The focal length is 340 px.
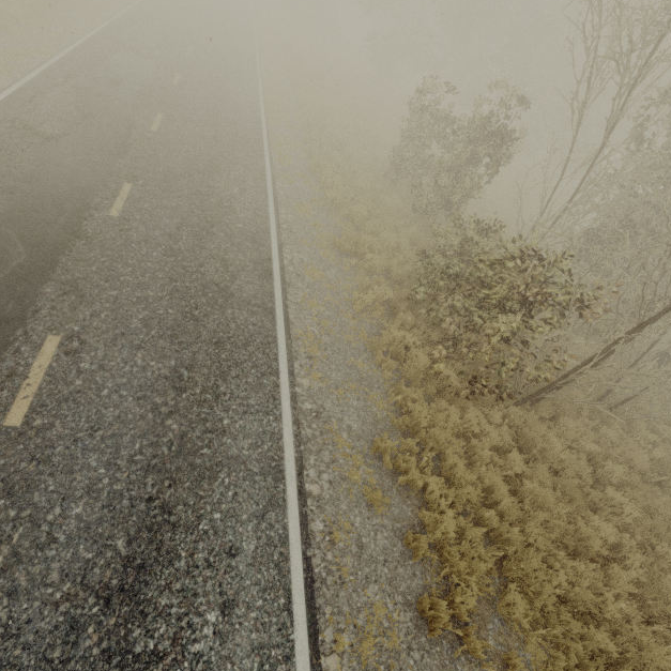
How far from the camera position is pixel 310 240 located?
1023 cm

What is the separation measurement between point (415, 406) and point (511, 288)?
3.25m

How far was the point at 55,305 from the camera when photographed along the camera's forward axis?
18.3 feet

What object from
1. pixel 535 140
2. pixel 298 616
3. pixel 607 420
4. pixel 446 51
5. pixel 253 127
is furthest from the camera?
pixel 446 51

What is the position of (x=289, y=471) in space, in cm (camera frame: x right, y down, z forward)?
(-72, 211, 531)

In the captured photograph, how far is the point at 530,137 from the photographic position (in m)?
27.6

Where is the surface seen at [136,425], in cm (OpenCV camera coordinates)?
(-283, 128, 485)

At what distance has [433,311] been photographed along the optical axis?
8926 mm

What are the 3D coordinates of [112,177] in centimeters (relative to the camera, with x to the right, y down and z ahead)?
(-548, -390, 837)

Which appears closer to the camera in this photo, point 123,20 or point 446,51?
point 123,20

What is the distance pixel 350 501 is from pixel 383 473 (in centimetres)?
84

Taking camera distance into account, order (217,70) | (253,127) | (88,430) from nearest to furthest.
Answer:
(88,430), (253,127), (217,70)

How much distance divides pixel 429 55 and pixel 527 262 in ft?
106

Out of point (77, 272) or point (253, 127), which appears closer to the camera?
point (77, 272)

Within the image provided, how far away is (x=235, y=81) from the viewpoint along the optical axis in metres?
17.0

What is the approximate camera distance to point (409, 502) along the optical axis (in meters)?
5.86

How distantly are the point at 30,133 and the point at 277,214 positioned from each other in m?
6.29

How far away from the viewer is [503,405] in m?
8.21

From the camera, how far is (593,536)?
6.21m

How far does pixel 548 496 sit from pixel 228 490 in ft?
18.7

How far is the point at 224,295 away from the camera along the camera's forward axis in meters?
7.17

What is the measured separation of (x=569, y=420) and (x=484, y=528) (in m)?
4.76

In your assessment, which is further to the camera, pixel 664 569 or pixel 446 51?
pixel 446 51
